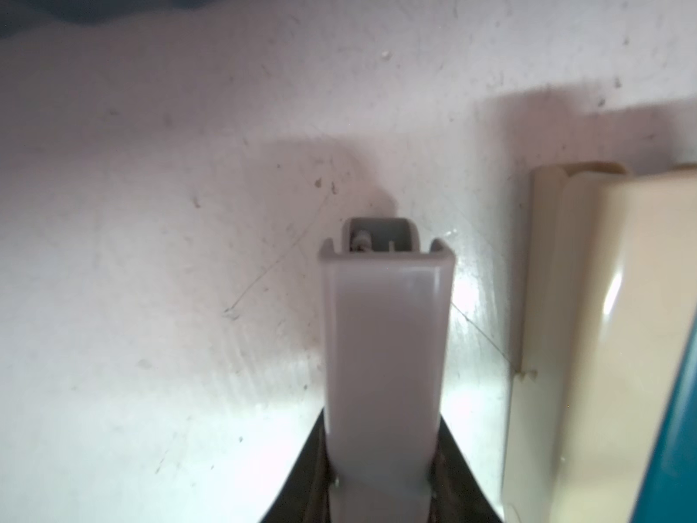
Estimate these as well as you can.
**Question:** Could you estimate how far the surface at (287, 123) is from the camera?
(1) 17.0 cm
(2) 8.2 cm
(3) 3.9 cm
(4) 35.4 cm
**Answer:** (2)

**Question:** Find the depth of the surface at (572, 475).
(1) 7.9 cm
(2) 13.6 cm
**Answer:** (1)

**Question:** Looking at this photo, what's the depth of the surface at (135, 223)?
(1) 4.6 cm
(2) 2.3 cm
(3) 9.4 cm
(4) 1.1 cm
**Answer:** (3)

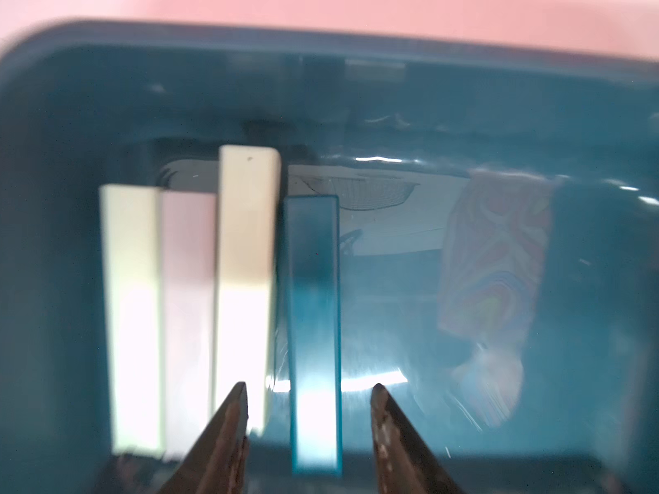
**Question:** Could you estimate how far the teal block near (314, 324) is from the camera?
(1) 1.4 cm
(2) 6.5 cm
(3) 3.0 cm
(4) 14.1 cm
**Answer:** (4)

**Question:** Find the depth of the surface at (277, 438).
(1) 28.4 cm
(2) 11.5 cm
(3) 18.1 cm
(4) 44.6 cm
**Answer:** (3)

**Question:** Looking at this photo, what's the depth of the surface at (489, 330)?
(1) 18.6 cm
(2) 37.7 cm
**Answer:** (1)

